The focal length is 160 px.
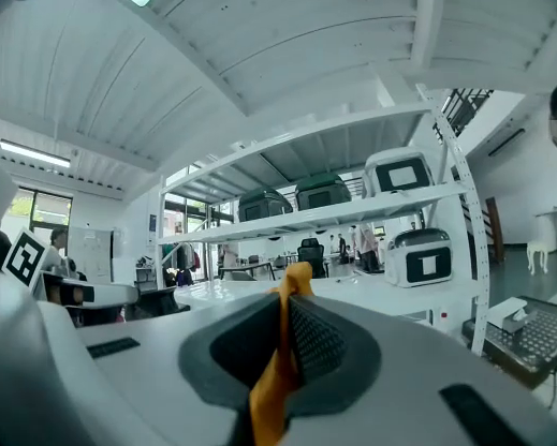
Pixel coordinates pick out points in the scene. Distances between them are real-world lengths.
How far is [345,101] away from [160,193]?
190.0 cm

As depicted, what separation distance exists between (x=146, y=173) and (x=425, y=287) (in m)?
3.810

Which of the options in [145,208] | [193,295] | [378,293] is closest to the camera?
[378,293]

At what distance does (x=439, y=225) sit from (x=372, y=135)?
69.3cm

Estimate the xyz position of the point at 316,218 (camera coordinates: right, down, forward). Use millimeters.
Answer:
(156, -20, 662)

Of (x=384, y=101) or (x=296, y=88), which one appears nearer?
(x=384, y=101)

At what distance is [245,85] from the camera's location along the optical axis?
1.293 metres

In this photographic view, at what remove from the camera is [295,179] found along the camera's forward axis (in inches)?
51.82

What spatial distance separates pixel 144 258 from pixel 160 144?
3.002m

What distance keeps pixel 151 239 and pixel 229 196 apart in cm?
380.1

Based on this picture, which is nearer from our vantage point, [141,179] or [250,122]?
[250,122]

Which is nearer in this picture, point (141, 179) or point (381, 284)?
point (381, 284)

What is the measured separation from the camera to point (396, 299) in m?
0.523

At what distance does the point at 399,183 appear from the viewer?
23.04 inches

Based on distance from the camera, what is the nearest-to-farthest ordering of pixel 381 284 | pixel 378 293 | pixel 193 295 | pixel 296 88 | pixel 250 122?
pixel 378 293 → pixel 381 284 → pixel 193 295 → pixel 296 88 → pixel 250 122

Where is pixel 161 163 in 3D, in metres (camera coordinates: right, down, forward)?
(-1.967, -0.972, 2.303)

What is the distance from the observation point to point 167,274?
404.9cm

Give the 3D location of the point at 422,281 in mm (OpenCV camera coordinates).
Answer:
(647, 275, 560)

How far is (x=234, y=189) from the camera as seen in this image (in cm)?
140.4

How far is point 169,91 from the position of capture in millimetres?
1195

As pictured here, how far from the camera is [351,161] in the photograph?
3.445 feet

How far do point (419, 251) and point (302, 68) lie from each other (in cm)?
172.1

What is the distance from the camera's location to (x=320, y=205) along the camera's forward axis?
2.765ft
